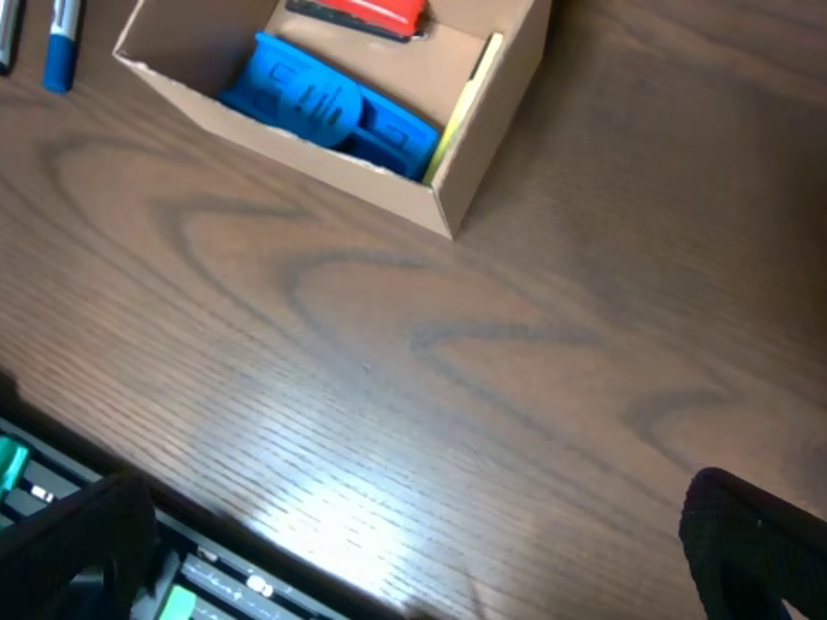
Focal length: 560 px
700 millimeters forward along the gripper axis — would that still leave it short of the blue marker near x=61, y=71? no
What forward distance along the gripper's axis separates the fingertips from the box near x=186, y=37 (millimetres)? ~296 millimeters
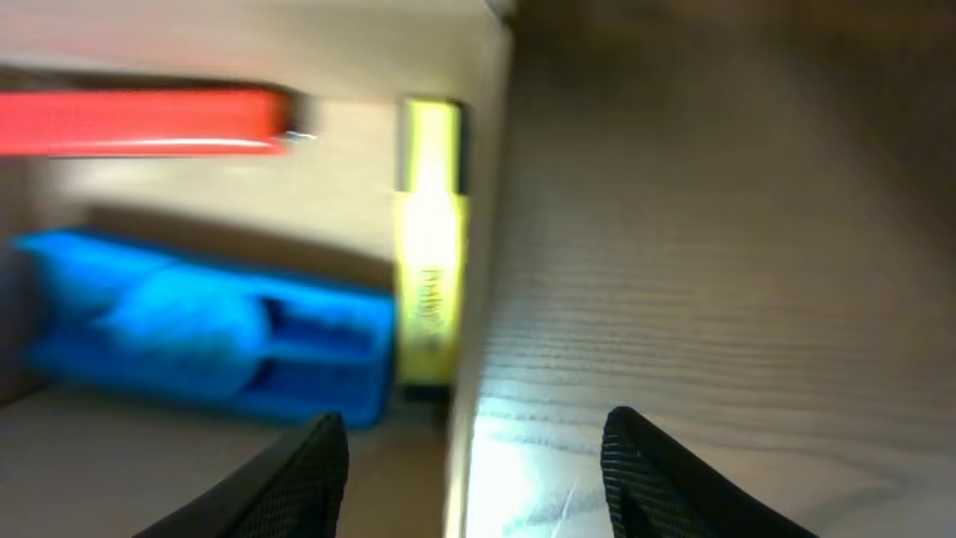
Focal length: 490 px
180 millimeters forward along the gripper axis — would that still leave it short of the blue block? no
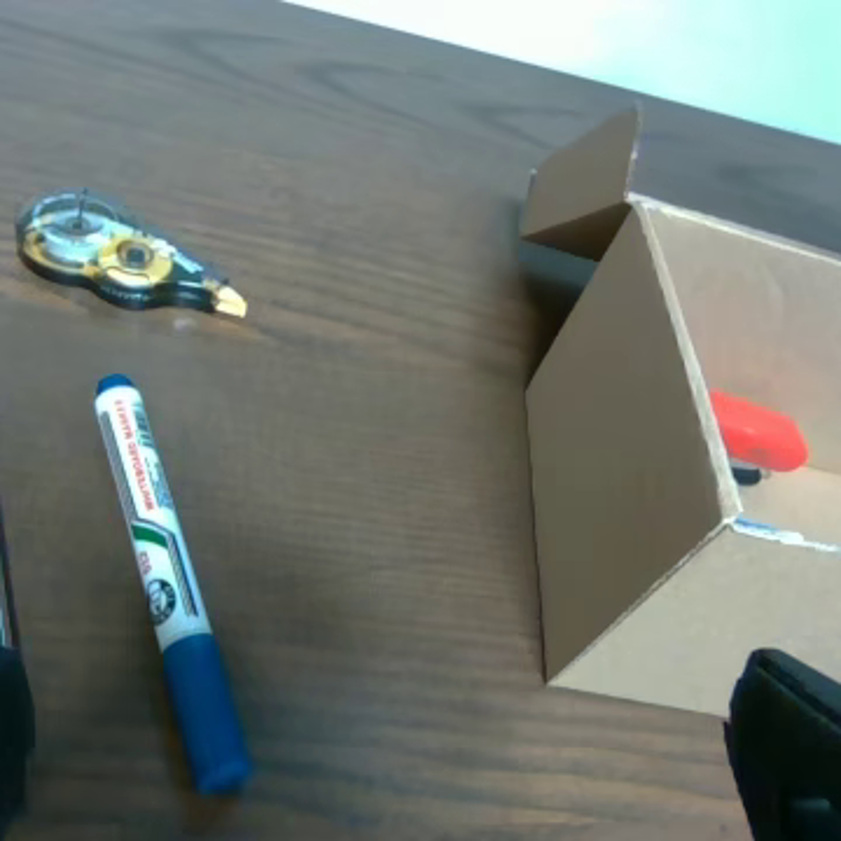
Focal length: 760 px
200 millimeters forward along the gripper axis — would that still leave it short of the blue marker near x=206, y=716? no
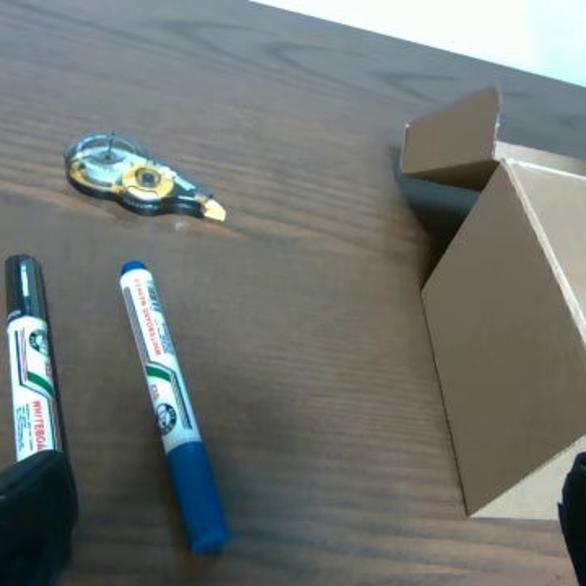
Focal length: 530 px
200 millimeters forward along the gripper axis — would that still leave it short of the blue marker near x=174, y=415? no
